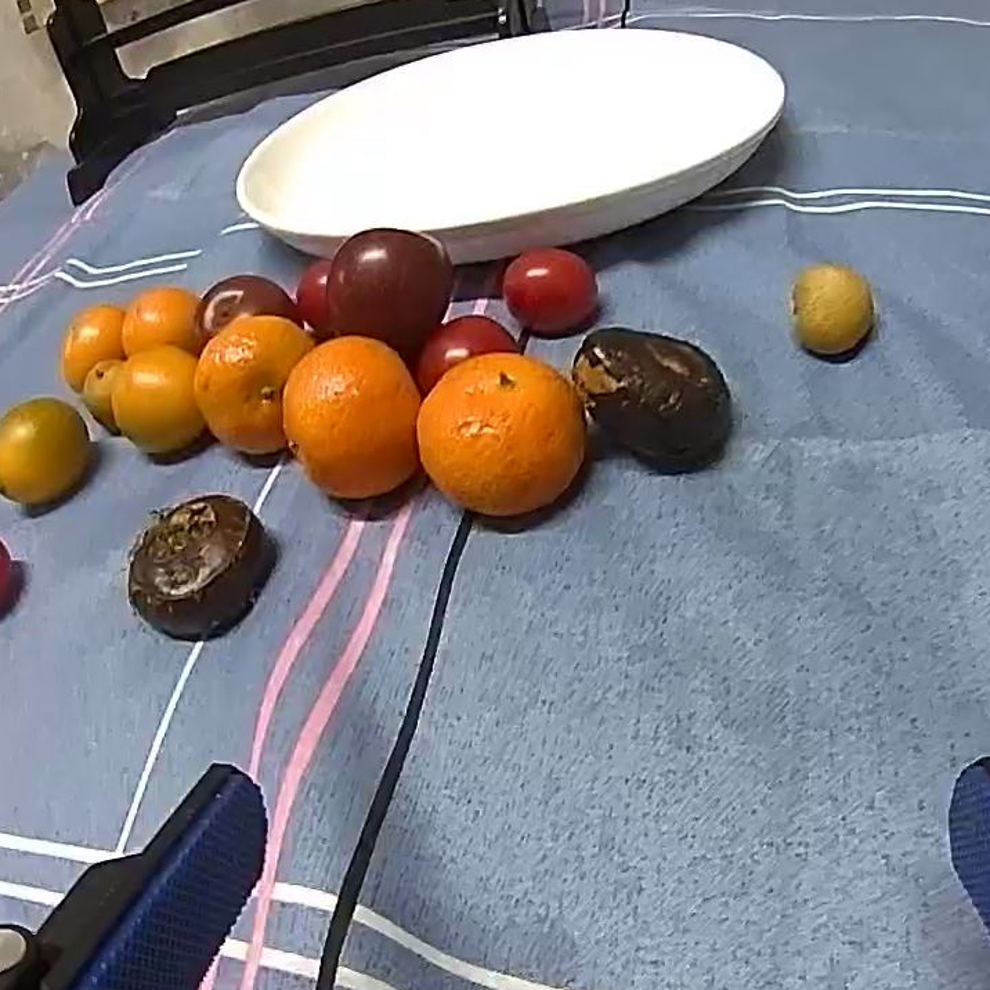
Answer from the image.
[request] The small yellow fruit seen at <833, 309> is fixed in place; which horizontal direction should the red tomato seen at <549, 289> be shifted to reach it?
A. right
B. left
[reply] A
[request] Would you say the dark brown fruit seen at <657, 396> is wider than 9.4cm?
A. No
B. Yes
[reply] A
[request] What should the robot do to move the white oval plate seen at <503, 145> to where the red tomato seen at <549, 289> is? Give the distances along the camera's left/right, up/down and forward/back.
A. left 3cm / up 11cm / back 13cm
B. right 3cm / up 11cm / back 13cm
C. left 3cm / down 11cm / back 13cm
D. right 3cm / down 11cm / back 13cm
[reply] D
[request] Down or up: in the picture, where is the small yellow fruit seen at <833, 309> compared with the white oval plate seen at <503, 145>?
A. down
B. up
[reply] A
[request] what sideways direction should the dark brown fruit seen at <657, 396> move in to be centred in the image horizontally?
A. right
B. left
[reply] B
